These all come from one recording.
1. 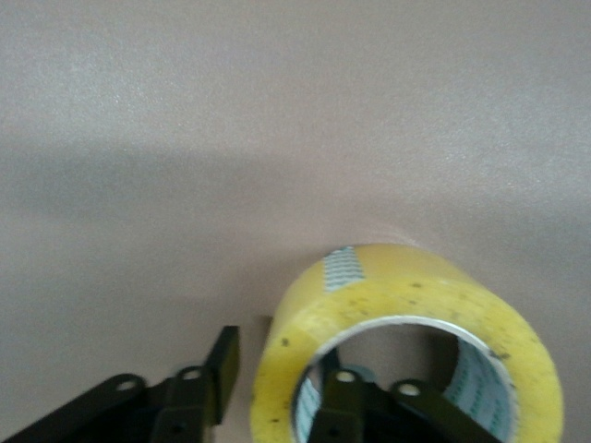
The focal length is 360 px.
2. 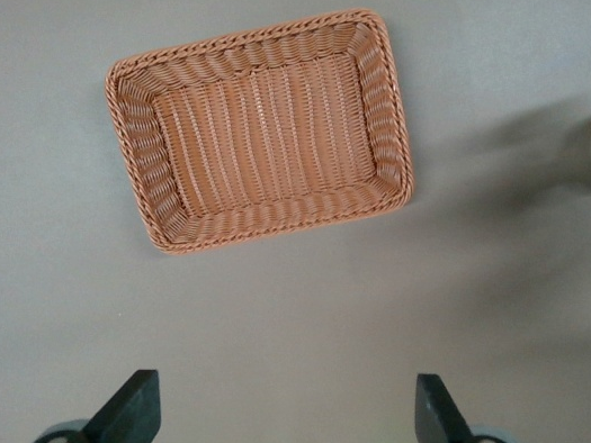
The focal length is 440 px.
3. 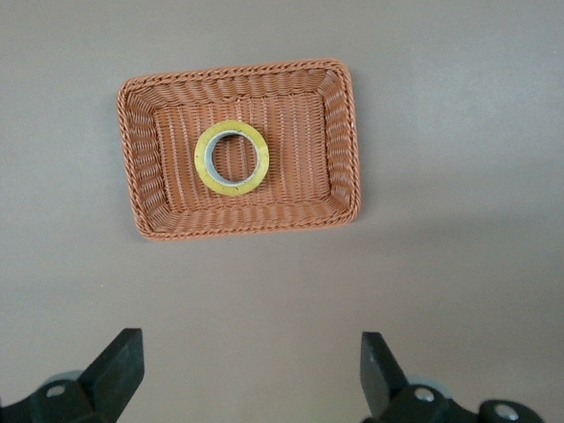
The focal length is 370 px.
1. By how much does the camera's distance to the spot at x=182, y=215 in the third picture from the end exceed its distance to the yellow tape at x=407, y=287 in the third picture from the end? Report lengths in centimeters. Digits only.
5.3
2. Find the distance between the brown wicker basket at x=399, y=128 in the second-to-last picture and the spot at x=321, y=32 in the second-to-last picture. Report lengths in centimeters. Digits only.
14.9
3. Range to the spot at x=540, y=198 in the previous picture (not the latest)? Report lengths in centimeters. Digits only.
60.3
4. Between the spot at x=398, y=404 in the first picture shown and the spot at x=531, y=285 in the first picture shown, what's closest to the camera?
spot at x=398, y=404 in the first picture shown
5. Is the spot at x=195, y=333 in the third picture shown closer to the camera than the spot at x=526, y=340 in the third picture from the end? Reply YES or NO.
NO
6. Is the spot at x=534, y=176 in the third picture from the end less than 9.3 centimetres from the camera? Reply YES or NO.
NO
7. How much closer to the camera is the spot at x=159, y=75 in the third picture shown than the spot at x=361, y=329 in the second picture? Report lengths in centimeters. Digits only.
11.4
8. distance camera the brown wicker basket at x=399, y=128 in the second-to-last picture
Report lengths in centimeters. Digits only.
53.1
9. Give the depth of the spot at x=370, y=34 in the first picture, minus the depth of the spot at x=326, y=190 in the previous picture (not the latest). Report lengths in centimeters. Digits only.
-45.6
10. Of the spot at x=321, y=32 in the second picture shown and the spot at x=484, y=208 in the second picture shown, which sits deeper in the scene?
spot at x=484, y=208 in the second picture shown
